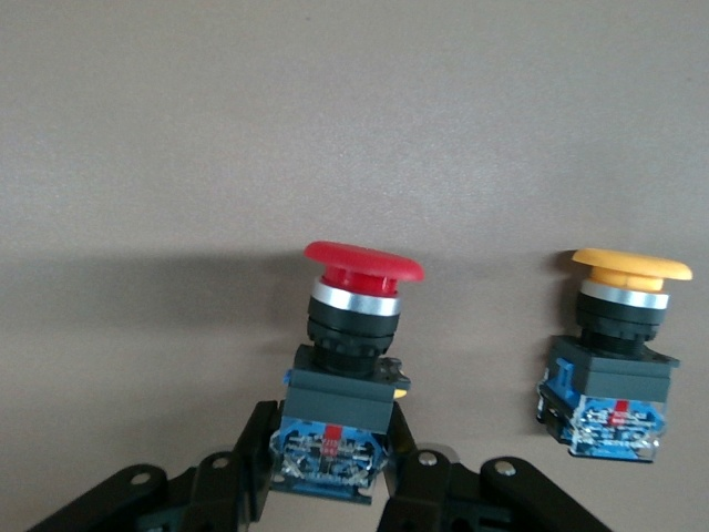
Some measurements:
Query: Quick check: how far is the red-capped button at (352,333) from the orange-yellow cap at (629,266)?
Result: about 102 millimetres
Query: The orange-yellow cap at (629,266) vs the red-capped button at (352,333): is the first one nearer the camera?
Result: no
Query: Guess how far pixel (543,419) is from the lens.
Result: about 178 millimetres
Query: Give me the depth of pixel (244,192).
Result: about 166 millimetres
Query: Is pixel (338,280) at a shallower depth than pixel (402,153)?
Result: yes
